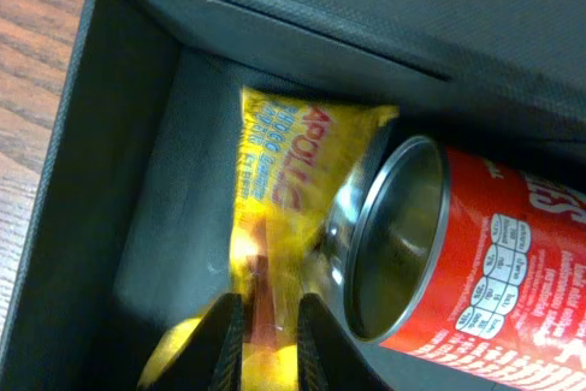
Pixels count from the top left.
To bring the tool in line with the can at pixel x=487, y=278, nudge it right.
